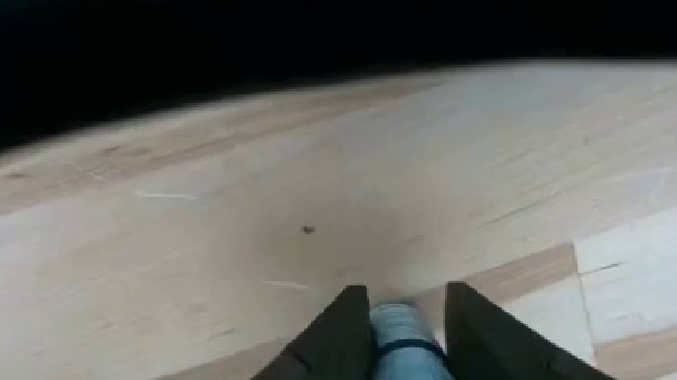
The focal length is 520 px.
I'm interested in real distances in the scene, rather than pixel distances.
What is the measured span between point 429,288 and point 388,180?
0.089 feet

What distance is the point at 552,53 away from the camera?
11.4 cm

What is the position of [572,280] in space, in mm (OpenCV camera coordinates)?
(57, 22, 121)

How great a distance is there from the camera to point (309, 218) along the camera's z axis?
0.11 m

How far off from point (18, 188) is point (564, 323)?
12.6 centimetres

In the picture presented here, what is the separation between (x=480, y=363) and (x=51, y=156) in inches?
3.59

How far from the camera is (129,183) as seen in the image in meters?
0.11

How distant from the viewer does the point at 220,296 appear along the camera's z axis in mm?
113

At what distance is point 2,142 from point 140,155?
0.087ft

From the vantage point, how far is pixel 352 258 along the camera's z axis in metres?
0.12

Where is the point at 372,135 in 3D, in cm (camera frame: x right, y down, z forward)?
(0.8, -1.2, 11.2)

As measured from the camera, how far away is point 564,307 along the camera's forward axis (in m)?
0.12

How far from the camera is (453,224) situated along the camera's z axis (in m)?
0.12

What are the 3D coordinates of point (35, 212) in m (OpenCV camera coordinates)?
(-0.062, 0.005, 0.108)

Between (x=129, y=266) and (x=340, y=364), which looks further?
(x=129, y=266)

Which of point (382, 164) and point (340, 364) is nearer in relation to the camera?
point (340, 364)

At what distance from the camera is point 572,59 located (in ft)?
0.38

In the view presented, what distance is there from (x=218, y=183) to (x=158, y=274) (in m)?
0.02

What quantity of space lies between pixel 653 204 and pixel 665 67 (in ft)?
0.11

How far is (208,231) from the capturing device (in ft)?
0.36
